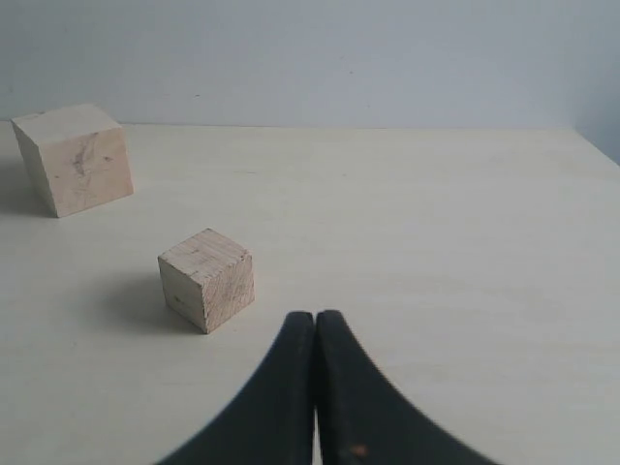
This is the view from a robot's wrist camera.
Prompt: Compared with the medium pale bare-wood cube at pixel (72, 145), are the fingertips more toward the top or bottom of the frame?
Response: bottom

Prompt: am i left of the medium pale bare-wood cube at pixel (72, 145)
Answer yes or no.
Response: no

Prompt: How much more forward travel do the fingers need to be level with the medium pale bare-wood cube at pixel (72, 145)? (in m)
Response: 0.347 m

